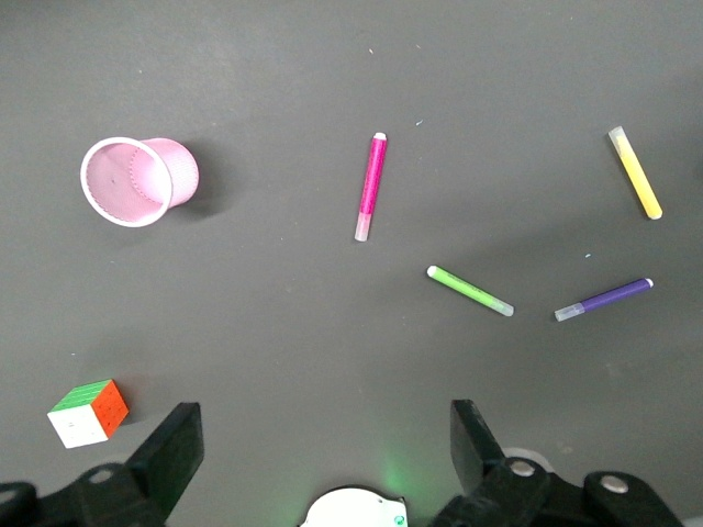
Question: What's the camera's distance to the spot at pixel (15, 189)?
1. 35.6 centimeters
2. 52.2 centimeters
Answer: 2. 52.2 centimeters

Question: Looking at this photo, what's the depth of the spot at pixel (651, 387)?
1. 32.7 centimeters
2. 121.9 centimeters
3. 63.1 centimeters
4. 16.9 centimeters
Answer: 3. 63.1 centimeters

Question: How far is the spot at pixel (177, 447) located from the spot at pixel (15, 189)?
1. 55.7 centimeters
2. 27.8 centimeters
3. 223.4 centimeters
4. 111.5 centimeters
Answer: 1. 55.7 centimeters

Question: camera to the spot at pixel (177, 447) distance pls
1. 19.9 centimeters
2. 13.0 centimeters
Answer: 2. 13.0 centimeters

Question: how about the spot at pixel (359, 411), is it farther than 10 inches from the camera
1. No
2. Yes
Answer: 2. Yes

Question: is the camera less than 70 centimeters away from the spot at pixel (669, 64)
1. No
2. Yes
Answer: 2. Yes

